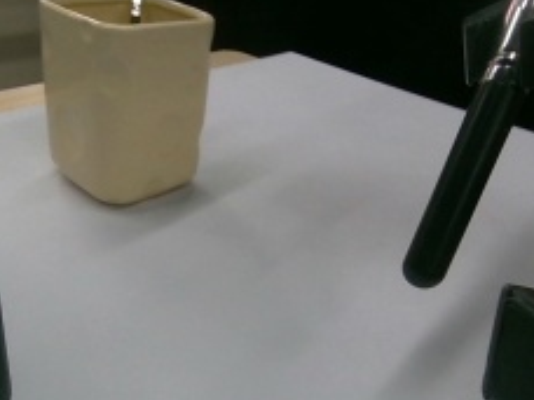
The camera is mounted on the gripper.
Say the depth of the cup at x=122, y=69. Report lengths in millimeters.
The cup at x=122, y=69 sits 263 mm from the camera.
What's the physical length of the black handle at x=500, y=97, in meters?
The overall length of the black handle at x=500, y=97 works out to 0.078 m.
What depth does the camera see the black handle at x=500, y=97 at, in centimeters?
Measured from the camera, the black handle at x=500, y=97 is 17.7 cm away.
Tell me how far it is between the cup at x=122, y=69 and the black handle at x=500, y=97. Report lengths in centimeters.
Measured in 3D, the distance from the cup at x=122, y=69 to the black handle at x=500, y=97 is 17.4 cm.
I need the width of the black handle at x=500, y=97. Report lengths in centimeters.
Width-wise, the black handle at x=500, y=97 comes in at 1.5 cm.
